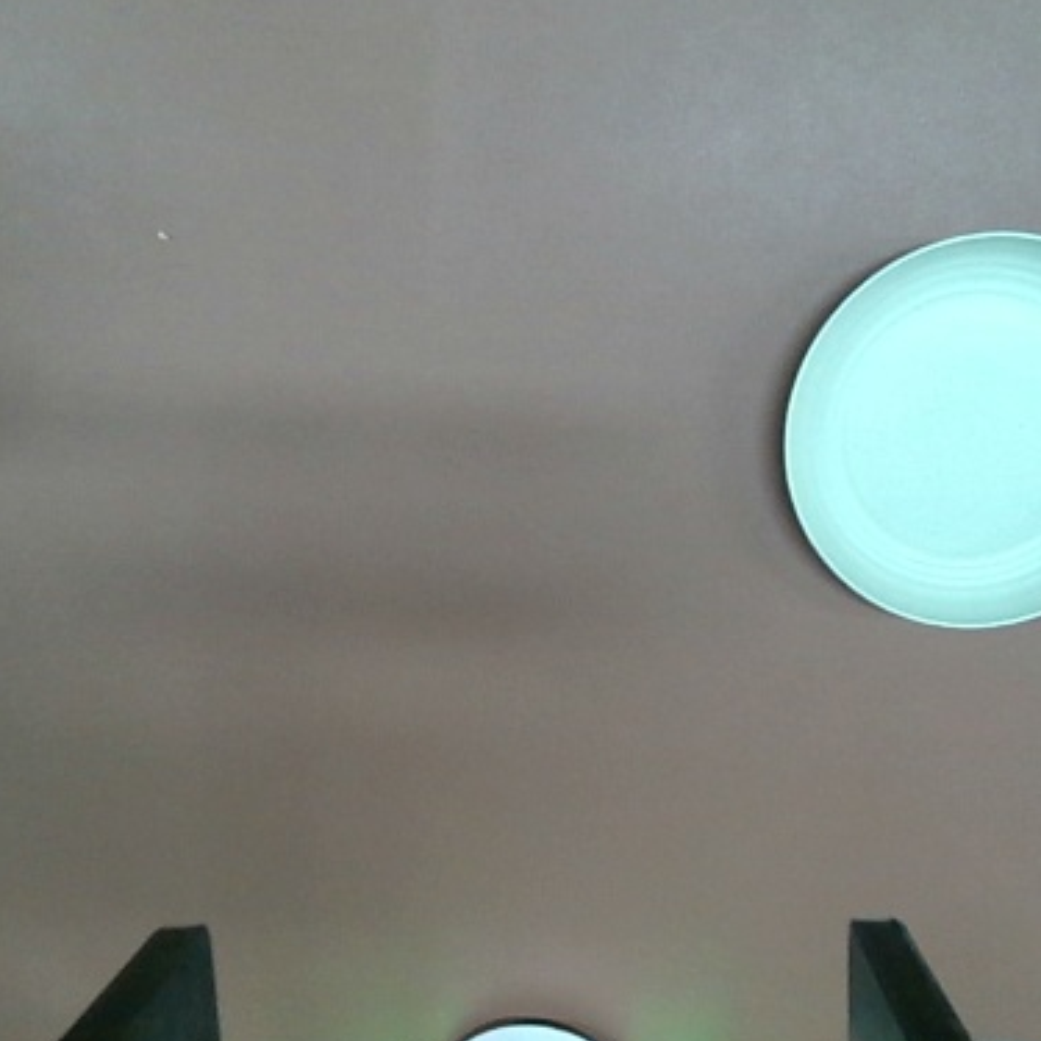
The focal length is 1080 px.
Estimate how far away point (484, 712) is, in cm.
68.7
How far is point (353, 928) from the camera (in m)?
0.736
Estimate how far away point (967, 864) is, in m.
0.696
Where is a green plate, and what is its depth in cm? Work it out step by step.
Pixel: (986, 428)
Edges: (985, 234), (985, 625)
Size in the image = 625 - 234 = 391 px
True size: about 22.4 cm
Depth = focal length * true size / size in the image = 1080 * 22.4 / 391 = 61.9 cm
